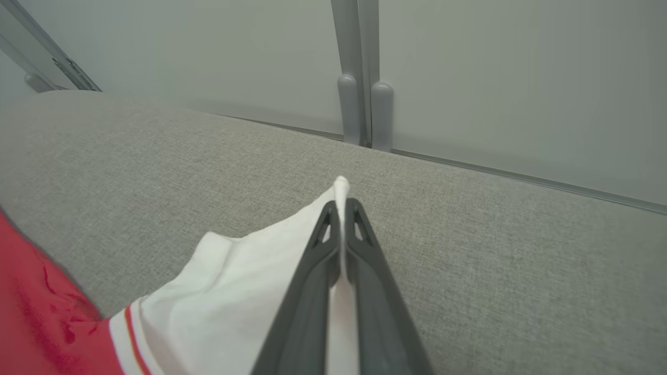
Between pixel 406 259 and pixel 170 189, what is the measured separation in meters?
0.192

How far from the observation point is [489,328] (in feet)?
0.455

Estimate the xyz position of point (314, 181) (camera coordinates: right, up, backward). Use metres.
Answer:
(-0.015, 0.005, -0.213)

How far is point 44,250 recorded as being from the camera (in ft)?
0.619

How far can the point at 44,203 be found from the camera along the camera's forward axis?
0.721ft

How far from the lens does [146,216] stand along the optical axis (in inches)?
7.88

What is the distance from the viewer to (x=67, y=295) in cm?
16.4

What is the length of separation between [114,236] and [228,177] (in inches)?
3.61

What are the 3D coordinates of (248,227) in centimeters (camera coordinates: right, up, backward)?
(-6.0, -2.8, -18.9)

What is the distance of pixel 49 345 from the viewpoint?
0.145 meters

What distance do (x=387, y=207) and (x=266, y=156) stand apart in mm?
116

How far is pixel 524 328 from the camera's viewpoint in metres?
0.137

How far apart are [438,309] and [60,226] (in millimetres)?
283

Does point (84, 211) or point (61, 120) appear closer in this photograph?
point (84, 211)

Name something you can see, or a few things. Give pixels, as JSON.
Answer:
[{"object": "white sleeve", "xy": [231, 294]}]

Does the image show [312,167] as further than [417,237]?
Yes

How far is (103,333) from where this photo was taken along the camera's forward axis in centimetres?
14.6

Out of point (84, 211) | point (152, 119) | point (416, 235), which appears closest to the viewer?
point (416, 235)
